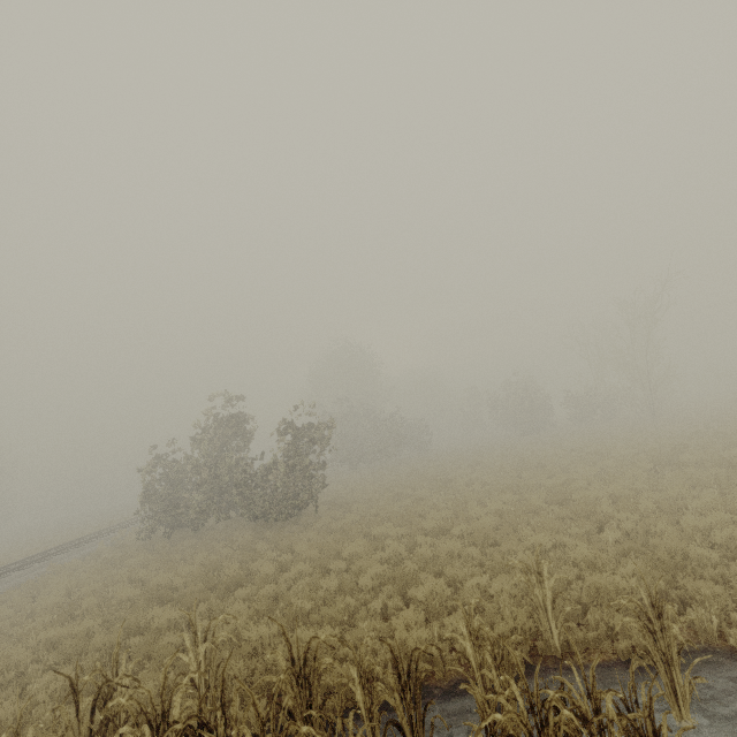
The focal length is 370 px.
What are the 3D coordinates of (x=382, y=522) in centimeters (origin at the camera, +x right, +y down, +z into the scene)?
(54, 575, 1377)

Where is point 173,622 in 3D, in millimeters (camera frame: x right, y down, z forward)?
(-4465, 5809, 8430)

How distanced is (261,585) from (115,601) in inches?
206

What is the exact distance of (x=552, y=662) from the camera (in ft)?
17.6

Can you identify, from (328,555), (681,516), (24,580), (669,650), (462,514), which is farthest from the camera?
(24,580)

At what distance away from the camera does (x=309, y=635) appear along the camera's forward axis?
6.50 m

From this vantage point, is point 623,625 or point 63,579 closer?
point 623,625

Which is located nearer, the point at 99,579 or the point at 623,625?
the point at 623,625

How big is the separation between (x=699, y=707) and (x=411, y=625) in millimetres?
3667

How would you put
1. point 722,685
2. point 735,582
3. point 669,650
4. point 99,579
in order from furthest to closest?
point 99,579
point 735,582
point 722,685
point 669,650

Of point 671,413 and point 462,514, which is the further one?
point 671,413

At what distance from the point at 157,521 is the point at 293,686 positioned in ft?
59.7

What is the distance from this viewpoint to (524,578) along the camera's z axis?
5.75m

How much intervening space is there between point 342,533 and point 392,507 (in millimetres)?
2800

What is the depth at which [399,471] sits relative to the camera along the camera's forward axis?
2919 cm

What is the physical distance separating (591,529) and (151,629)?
1061 centimetres

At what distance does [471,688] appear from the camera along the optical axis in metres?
4.68

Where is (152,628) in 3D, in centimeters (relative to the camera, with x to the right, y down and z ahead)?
(-468, 563, 799)

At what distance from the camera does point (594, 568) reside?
7.04 meters

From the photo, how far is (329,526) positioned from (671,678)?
12127mm

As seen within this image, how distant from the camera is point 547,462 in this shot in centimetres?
1928

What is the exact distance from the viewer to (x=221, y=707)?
355 cm
